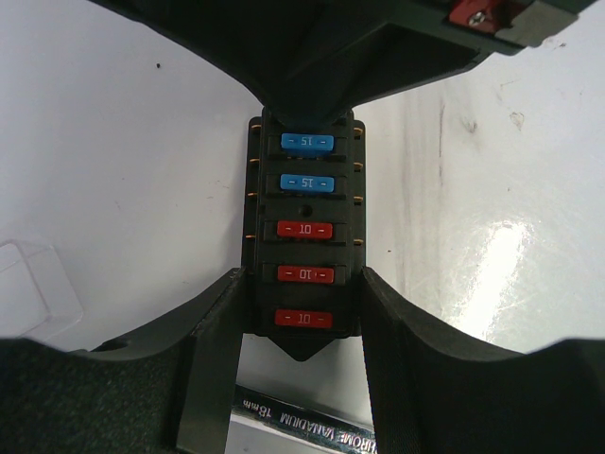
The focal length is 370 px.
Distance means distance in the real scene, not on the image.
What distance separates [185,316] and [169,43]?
148 millimetres

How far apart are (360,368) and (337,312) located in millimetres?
41

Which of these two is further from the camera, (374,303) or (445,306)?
(445,306)

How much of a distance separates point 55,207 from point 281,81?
0.127m

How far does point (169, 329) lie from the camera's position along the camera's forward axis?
0.082 meters

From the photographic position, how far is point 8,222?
16.4 cm

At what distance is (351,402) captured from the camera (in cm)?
15.5

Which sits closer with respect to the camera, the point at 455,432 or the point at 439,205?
the point at 455,432

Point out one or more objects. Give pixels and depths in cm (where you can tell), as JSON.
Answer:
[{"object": "clear cover", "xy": [28, 284]}, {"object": "fuse box", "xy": [303, 203], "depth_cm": 13.9}]

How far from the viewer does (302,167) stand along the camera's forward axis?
0.462ft

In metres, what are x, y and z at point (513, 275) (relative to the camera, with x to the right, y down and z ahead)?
(0.095, 0.021, 0.165)

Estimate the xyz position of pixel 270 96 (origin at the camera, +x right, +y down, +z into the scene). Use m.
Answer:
(-0.009, -0.039, 0.109)

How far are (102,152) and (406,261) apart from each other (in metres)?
0.148

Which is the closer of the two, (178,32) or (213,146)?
(178,32)

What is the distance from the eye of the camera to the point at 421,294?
0.534ft

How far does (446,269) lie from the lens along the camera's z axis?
0.165 m

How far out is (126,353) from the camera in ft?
0.206

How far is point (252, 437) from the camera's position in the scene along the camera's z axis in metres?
0.151
